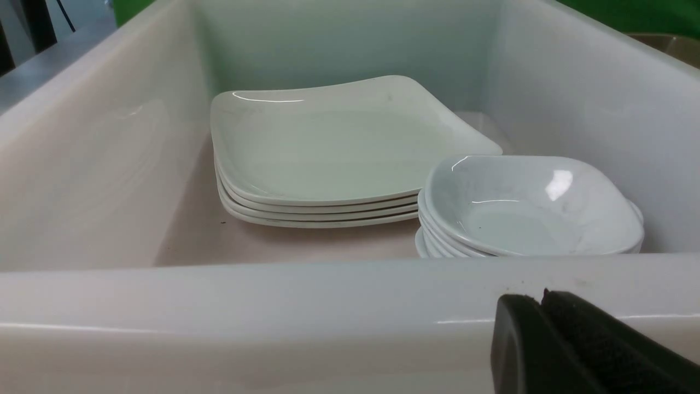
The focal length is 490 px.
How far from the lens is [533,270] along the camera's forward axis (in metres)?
0.136

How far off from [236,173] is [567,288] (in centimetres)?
31.9

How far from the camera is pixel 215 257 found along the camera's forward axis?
14.91 inches

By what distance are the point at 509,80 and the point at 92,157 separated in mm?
419

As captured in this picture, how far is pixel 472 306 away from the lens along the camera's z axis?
0.410 feet

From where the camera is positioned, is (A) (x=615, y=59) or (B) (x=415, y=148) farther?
(B) (x=415, y=148)

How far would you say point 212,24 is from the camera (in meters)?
0.542

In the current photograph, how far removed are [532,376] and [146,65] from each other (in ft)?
1.273

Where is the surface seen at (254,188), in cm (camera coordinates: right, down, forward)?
(-7.7, -1.1, 38.6)

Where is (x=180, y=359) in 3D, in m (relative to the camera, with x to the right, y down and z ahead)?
(-0.043, 0.040, 0.125)

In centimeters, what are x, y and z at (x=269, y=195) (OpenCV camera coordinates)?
(-6.2, -0.6, 36.7)

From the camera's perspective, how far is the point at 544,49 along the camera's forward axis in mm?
465

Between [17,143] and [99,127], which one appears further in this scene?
[99,127]

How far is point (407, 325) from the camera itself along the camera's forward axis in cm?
12.1

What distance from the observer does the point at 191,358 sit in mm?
125

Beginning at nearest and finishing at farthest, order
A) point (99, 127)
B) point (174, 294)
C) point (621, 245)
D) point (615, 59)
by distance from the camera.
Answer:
point (174, 294) < point (621, 245) < point (99, 127) < point (615, 59)

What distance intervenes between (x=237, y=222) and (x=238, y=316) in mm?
299

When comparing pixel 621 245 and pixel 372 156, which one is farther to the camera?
pixel 372 156

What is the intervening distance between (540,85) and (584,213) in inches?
7.51

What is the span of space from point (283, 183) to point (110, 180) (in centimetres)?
14.0

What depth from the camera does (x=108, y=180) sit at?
32.2 centimetres

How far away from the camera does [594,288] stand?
131 millimetres

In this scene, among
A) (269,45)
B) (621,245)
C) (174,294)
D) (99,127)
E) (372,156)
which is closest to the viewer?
(174,294)
